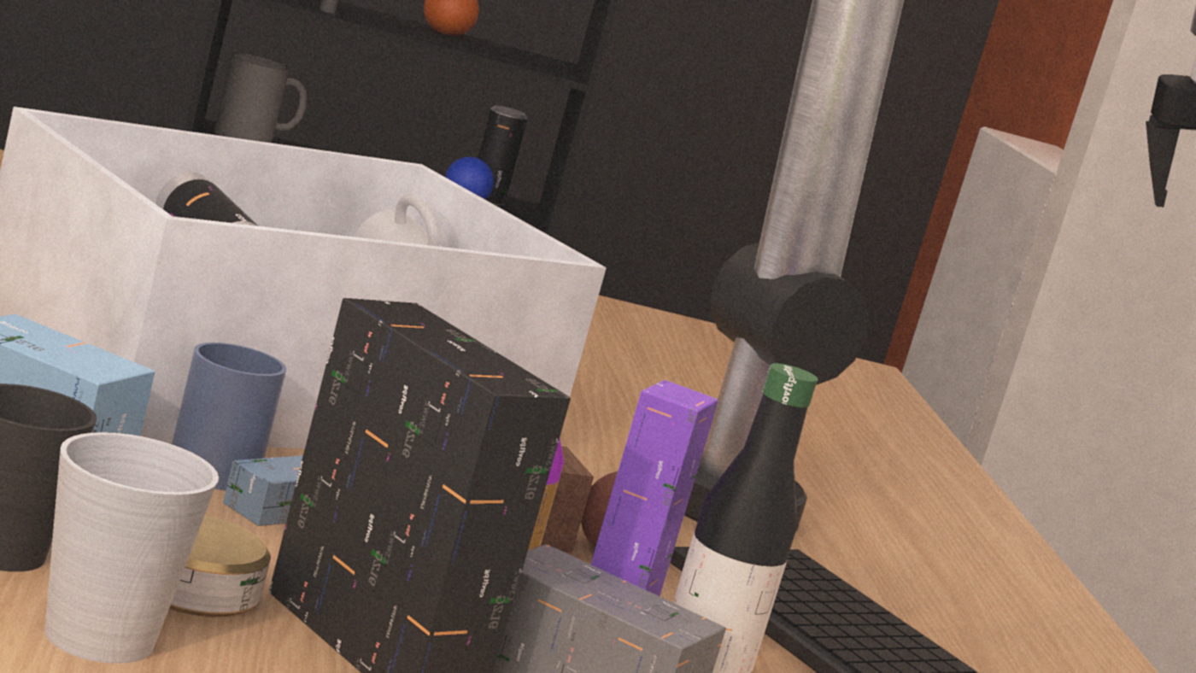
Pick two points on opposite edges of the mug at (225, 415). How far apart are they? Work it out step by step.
True span: about 6.5 cm
Endpoints: (181, 405), (271, 427)
Span in the image = sqrt((271 - 181)^2 + (427 - 405)^2) = 93 px
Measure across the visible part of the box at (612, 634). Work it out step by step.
True span: about 12.7 cm
Endpoints: (513, 606), (715, 663)
Span in the image = sqrt((715 - 513)^2 + (663 - 606)^2) = 210 px
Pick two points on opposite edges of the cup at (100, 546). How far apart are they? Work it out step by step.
True span: about 7.5 cm
Endpoints: (52, 542), (189, 554)
Span in the image = sqrt((189 - 52)^2 + (554 - 542)^2) = 138 px
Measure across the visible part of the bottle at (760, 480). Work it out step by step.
True span: about 16.4 cm
Endpoints: (717, 622), (795, 367)
Span in the image = sqrt((795 - 717)^2 + (622 - 367)^2) = 267 px
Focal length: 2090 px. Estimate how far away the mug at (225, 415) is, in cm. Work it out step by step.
Distance = focal length * true span / span in the image = 2090 * 6.5 / 93 = 146.1 cm
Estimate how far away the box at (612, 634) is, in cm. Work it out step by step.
Distance = focal length * true span / span in the image = 2090 * 12.7 / 210 = 126.4 cm
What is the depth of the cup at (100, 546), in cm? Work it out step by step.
Distance = focal length * true span / span in the image = 2090 * 7.5 / 138 = 113.6 cm
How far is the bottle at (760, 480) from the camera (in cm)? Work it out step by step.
Distance = focal length * true span / span in the image = 2090 * 16.4 / 267 = 128.4 cm
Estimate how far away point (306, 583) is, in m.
1.293
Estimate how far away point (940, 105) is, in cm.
426.3
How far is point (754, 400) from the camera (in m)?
1.694
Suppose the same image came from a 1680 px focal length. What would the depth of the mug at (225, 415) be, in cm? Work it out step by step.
Distance = focal length * true span / span in the image = 1680 * 6.5 / 93 = 117.4 cm
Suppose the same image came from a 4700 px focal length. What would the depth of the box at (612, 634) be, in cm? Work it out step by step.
Distance = focal length * true span / span in the image = 4700 * 12.7 / 210 = 284.2 cm
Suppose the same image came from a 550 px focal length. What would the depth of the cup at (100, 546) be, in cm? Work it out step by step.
Distance = focal length * true span / span in the image = 550 * 7.5 / 138 = 29.9 cm
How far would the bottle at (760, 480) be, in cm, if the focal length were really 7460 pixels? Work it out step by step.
Distance = focal length * true span / span in the image = 7460 * 16.4 / 267 = 458.2 cm
